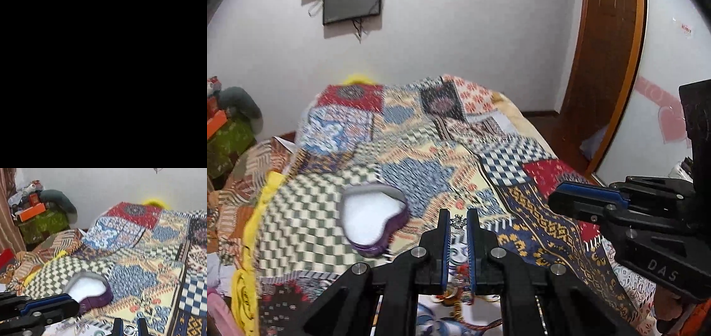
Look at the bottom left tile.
> From where this photo was taken, how far away is point (58, 220) (cm)? Write numbers in words.
One hundred seventy-seven centimetres.
> From where this photo was taken, how far away is point (124, 246) (cm)? Write numbers in words.
Fifty-seven centimetres.
> From where this photo was taken, how far away is point (73, 328) (cm)? Write numbers in words.
Twenty-four centimetres.
> From where this photo was taken, how far away is point (95, 205) (cm)? Write numbers in words.
One hundred sixty-nine centimetres.
> From where this photo was taken, how far away is point (49, 169) (cm)? Write numbers in words.
One hundred sixty-nine centimetres.
